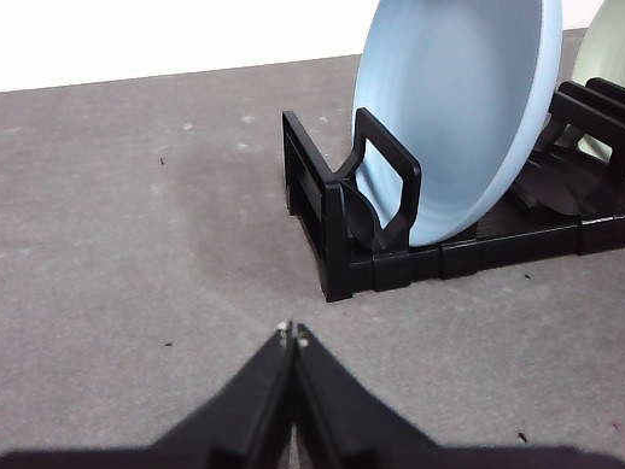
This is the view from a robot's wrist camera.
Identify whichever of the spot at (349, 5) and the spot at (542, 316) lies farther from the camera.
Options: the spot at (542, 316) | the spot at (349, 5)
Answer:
the spot at (349, 5)
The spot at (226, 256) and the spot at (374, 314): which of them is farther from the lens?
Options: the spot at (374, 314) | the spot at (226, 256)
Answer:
the spot at (226, 256)
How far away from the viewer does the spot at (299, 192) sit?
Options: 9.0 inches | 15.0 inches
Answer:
15.0 inches
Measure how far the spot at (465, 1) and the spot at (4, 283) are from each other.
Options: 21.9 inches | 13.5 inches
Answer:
13.5 inches
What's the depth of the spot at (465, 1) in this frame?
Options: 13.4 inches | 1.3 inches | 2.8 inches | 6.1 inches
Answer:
13.4 inches
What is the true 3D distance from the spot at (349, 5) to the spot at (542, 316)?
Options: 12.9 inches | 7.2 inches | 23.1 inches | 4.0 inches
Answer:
23.1 inches
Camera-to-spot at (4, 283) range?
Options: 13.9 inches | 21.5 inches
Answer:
13.9 inches
